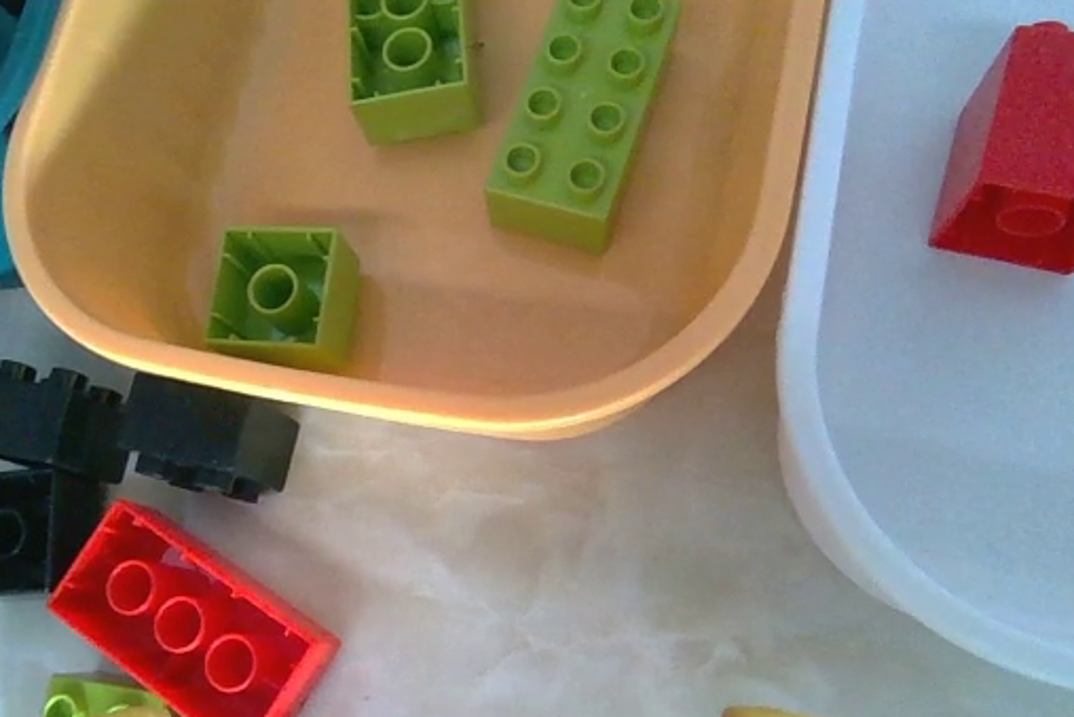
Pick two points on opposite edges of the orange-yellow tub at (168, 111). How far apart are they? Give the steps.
Physical span ≈ 16.1 cm
Edge pixels: (7, 179), (798, 179)
Span in the image = 798 − 7 = 791 px
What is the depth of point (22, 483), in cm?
21.1
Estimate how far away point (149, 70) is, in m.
0.212
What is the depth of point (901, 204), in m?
0.205
